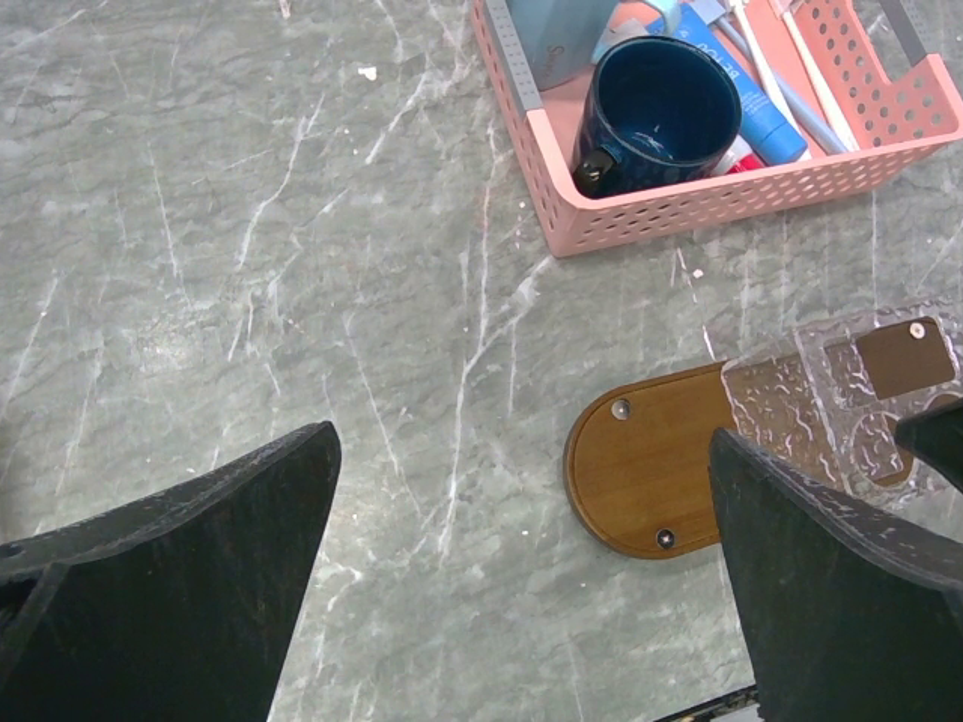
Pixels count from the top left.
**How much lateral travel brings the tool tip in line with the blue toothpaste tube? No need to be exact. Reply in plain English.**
It's 162 mm right.

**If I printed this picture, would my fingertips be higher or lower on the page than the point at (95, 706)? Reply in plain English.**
The fingertips are higher in the picture.

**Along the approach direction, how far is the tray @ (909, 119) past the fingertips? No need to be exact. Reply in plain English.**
About 344 mm along the axis.

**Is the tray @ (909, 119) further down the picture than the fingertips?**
No.

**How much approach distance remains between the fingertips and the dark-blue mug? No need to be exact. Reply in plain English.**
317 mm more.

